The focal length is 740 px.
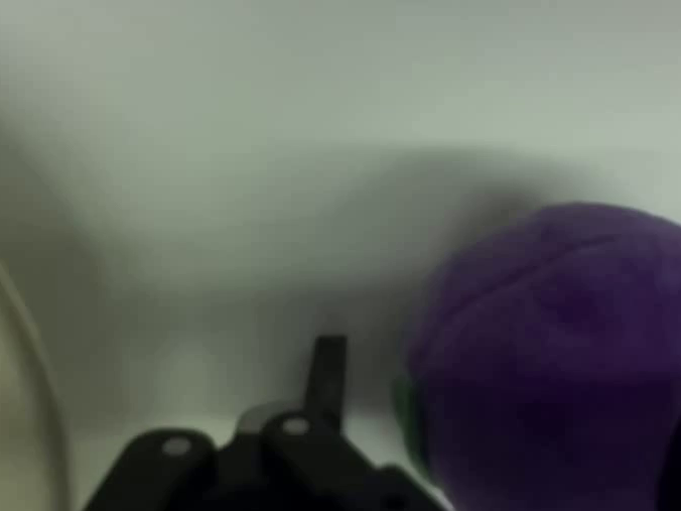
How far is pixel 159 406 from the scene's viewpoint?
159mm

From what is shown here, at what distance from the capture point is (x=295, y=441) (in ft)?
0.381

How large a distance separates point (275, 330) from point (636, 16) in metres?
0.107

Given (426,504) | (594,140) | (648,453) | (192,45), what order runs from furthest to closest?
(594,140) → (192,45) → (648,453) → (426,504)

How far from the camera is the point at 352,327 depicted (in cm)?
16.5

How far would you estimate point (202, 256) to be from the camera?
157 mm

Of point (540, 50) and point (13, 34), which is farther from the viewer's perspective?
point (540, 50)

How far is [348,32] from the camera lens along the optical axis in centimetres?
15.6

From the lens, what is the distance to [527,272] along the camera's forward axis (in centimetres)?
13.5

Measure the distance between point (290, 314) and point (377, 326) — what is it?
2.0cm

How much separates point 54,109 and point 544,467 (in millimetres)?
115

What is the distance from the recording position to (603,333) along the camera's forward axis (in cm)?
12.8

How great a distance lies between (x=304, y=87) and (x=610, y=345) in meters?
0.080

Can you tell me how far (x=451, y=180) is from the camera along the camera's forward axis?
16.5 cm

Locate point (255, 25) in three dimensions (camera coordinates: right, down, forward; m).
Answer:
(-0.017, -0.046, 0.152)

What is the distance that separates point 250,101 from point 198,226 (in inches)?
1.10

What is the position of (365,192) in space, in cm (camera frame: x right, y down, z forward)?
(0.5, -1.4, 16.2)

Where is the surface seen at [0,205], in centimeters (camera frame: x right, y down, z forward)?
(-6.7, -1.0, 14.7)

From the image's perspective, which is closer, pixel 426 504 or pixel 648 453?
pixel 426 504

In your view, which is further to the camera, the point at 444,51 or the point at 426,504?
the point at 444,51

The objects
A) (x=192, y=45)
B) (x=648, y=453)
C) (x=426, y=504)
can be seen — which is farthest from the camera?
(x=192, y=45)

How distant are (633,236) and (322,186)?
63 millimetres

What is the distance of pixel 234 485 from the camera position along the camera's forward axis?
0.113 m
